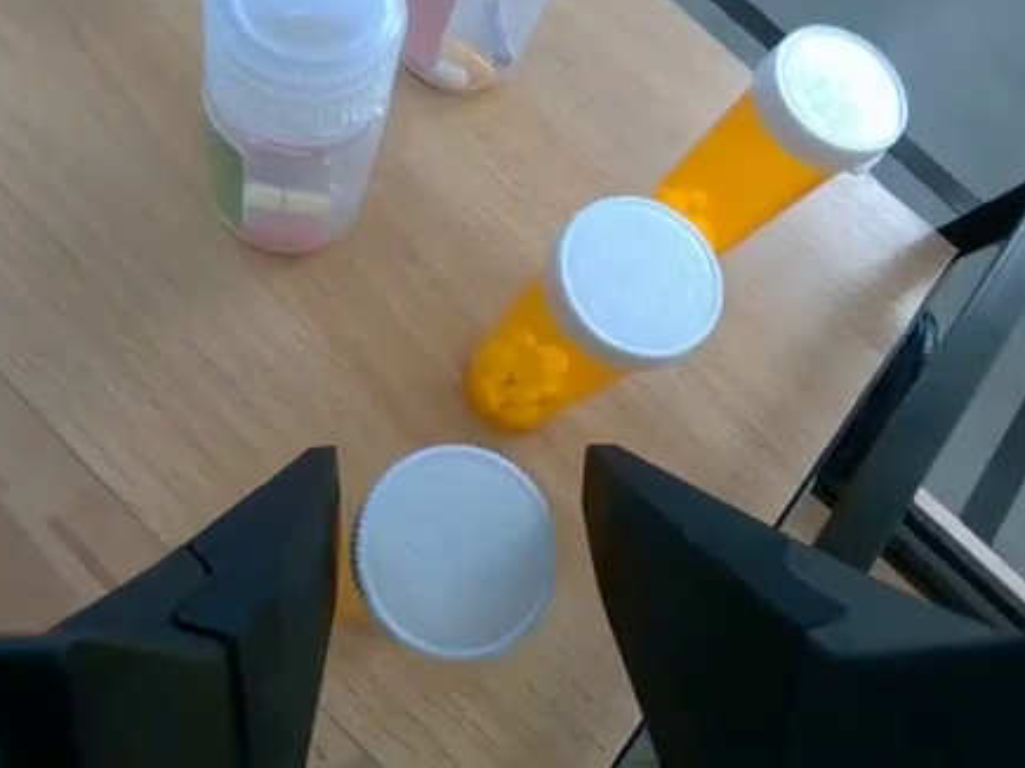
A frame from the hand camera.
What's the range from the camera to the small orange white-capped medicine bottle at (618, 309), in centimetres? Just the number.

11.1

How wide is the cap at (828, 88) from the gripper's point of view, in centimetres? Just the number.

2.7

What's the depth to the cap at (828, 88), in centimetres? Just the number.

13.4

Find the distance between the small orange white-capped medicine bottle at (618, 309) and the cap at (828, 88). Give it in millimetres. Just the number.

64

